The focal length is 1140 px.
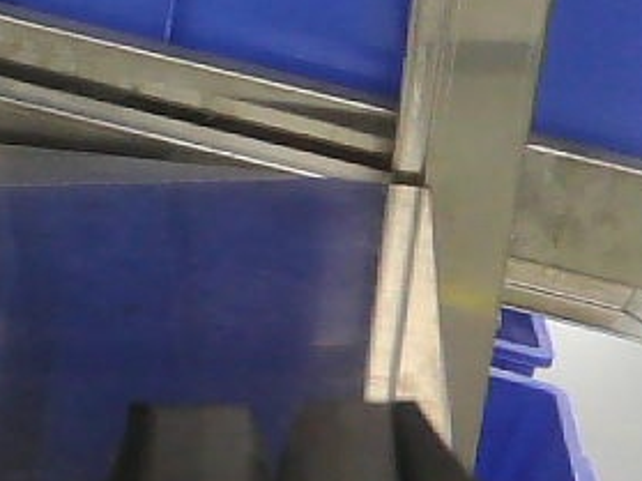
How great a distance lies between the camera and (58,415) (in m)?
0.37

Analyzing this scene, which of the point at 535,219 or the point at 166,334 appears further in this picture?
the point at 535,219

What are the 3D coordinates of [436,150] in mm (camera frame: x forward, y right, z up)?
(549, 55, 43)

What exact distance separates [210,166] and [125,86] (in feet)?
0.22

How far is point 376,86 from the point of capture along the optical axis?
0.60m

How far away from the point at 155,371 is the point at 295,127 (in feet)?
0.77

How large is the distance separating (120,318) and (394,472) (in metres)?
0.34

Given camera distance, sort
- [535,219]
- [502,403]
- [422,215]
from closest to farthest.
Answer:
[422,215] → [535,219] → [502,403]

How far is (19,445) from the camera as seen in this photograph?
1.167ft

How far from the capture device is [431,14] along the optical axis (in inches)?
20.31

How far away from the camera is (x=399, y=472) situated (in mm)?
106

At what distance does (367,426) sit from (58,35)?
1.698 ft

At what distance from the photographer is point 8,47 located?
1.974 feet

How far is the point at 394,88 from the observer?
0.60 metres

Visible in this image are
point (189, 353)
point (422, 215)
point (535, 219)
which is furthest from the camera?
point (535, 219)

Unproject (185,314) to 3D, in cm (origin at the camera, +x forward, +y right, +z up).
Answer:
(44.8, -5.3, -2.9)

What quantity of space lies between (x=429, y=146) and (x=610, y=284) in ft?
0.61

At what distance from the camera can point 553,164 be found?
63.7 cm

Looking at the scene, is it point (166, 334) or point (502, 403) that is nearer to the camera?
point (166, 334)

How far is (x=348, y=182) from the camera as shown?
59.0 centimetres

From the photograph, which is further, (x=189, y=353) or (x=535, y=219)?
(x=535, y=219)

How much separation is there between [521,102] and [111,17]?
0.735 feet

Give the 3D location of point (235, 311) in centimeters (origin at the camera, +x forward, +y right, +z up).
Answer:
(45.5, -3.4, -2.8)
